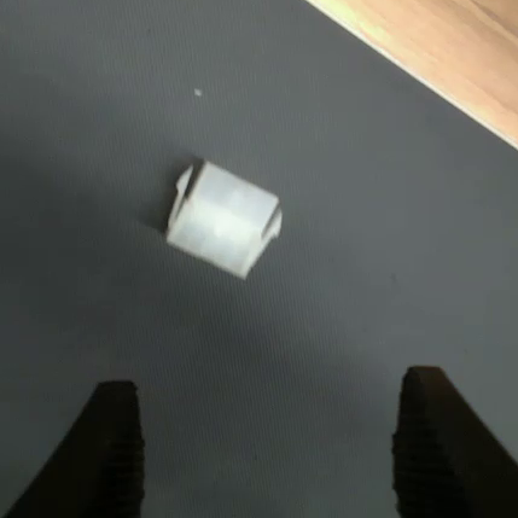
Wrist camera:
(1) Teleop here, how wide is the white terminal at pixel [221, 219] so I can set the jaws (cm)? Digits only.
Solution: 3.0
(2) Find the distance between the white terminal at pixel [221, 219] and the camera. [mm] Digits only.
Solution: 212
